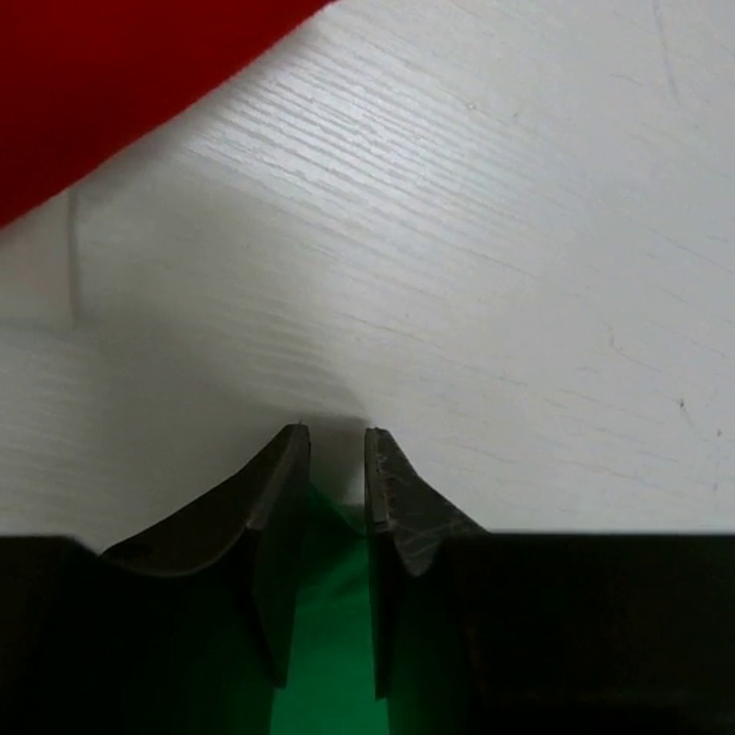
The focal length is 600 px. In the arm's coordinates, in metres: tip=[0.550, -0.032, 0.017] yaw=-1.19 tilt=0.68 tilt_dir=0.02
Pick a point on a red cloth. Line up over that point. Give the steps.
Red cloth: pixel (9, 95)
Spot straight below the gripper: (332, 435)
Error right in the image ≈ -0.061 m
Error up in the image ≈ 0.075 m
Image right, in the arm's axes = (cos(yaw), sin(yaw)) = (cos(-1.19), sin(-1.19)) = (0.372, -0.928)
Image up, in the arm's axes = (-sin(yaw), cos(yaw)) = (0.928, 0.372)
Move = error right · image right + error up · image up = -0.061 · (0.372, -0.928) + 0.075 · (0.928, 0.372) = (0.047, 0.085) m
New position = tip + move = (0.550, -0.032) + (0.047, 0.085) = (0.597, 0.053) m
Distance to move = √(0.047² + 0.085²) = 0.097 m
Lined up to begin with (within 0.02 m)? 0.097 ≥ 0.02, so no
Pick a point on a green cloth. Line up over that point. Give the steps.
Green cloth: pixel (329, 697)
Spot straight below the gripper: (332, 435)
Error right in the image ≈ -0.003 m
Error up in the image ≈ -0.082 m
Image right, in the arm's axes = (cos(yaw), sin(yaw)) = (cos(-1.19), sin(-1.19)) = (0.372, -0.928)
Image up, in the arm's axes = (-sin(yaw), cos(yaw)) = (0.928, 0.372)
Move = error right · image right + error up · image up = -0.003 · (0.372, -0.928) + (-0.082) · (0.928, 0.372) = (-0.077, -0.028) m
New position = tip + move = (0.550, -0.032) + (-0.077, -0.028) = (0.473, -0.060) m
Distance to move = √((-0.077)² + (-0.028)²) = 0.082 m
Lined up to begin with (within 0.02 m)? 0.082 ≥ 0.02, so no
